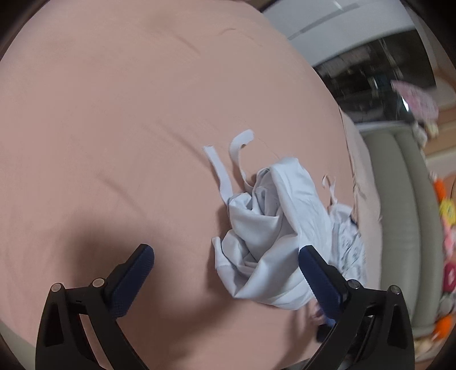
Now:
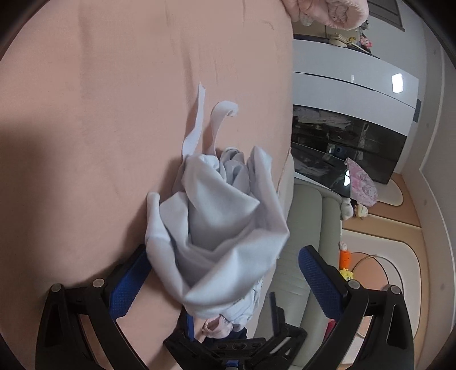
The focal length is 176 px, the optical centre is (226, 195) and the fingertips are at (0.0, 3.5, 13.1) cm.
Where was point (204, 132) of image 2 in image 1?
[233, 173]
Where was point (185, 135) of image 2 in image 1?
[218, 187]
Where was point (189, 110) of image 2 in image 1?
[210, 169]
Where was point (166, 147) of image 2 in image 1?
[208, 206]
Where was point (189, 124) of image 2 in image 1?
[216, 179]
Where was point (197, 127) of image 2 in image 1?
[223, 176]
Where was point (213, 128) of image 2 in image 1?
[237, 166]
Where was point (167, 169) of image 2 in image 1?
[218, 217]
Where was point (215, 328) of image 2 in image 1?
[320, 316]
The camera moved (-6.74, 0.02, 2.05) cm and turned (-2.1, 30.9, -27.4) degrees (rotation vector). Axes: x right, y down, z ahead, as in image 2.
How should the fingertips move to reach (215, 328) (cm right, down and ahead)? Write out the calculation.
Match in image 1: (320, 316)
Lens distortion: too large to triangulate
Estimated depth ≈ 25.0 cm
Right of the camera ≈ -2.0 cm
Down from the camera ≈ 23.9 cm
From the fingertips = (right, down, depth) − fingertips = (-2.0, 23.9, 25.0) − (0.0, 3.5, 13.1) = (-2.0, 20.4, 11.9) cm
Between the fingers? no
